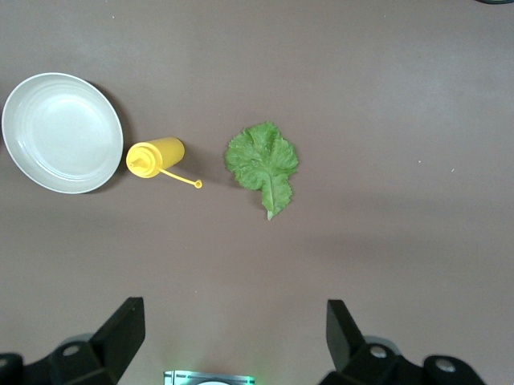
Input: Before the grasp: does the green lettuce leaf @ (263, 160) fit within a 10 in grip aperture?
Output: yes
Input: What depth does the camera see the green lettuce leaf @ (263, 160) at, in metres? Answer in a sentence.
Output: The green lettuce leaf @ (263, 160) has a depth from the camera of 0.530 m.
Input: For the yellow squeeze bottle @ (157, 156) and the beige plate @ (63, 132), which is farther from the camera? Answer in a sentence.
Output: Between the yellow squeeze bottle @ (157, 156) and the beige plate @ (63, 132), the greater distance from the camera belongs to the beige plate.
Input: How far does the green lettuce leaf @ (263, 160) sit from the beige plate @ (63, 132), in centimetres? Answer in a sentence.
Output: The direct distance between the beige plate @ (63, 132) and the green lettuce leaf @ (263, 160) works out to 34.7 cm.
